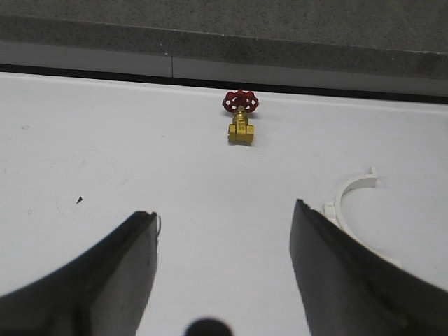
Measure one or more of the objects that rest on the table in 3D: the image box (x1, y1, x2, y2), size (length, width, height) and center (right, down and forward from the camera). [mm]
1. brass valve with red handle: [223, 89, 259, 144]; [86, 52, 42]; [26, -76, 480] mm

